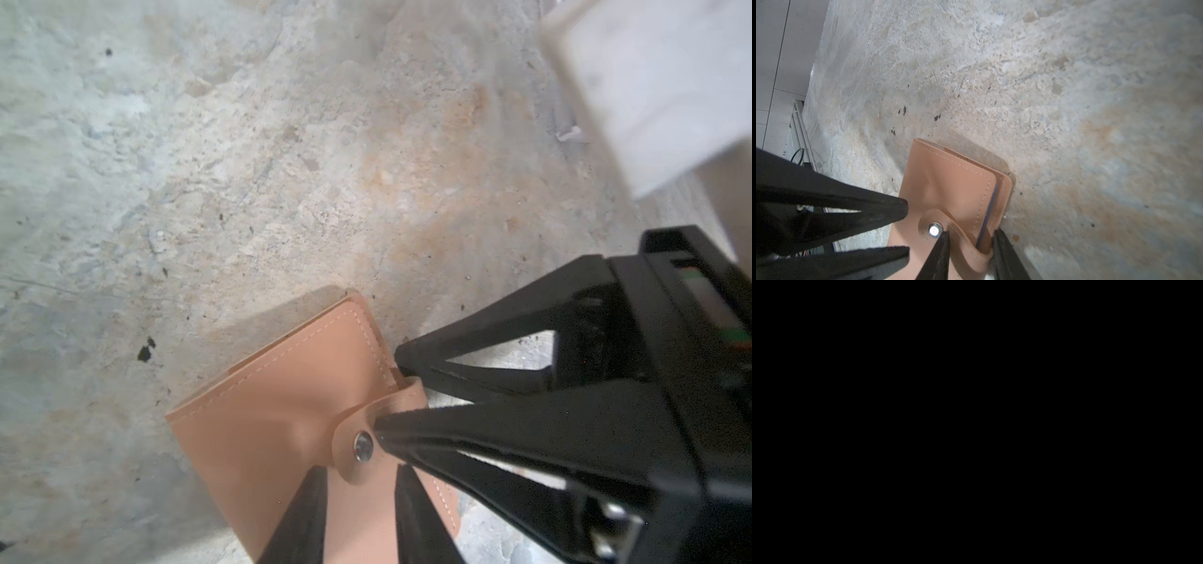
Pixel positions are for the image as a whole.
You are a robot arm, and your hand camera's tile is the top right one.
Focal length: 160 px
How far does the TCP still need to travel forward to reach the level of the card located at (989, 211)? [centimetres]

About 1.0 centimeters.

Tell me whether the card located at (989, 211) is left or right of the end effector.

I'd say right.

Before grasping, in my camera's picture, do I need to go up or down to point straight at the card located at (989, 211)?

The answer is up.

